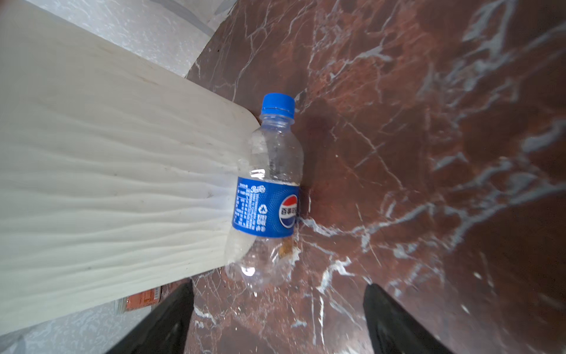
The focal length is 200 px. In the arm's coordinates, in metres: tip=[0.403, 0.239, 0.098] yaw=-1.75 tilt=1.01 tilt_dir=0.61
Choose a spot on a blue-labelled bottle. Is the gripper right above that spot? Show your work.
Blue-labelled bottle: at (258, 252)
Where the gripper would land: (358, 263)
Offset right in the picture ≈ -0.063 m
Offset up in the picture ≈ 0.005 m
Picture right, in the arm's axes = (cos(yaw), sin(yaw)) = (cos(-1.75), sin(-1.75)) = (-0.178, -0.984)
Picture up, in the arm's axes = (-sin(yaw), cos(yaw)) = (0.984, -0.178)
Move = offset right · picture right + offset up · picture up = -0.063 · (-0.178, -0.984) + 0.005 · (0.984, -0.178) = (0.016, 0.061) m
Target = tip + move = (0.403, 0.239) + (0.016, 0.061) = (0.419, 0.300) m
Length of the move = √(0.016² + 0.061²) = 0.063 m
Lined up (within 0.02 m)? 0.063 ≥ 0.02, so no
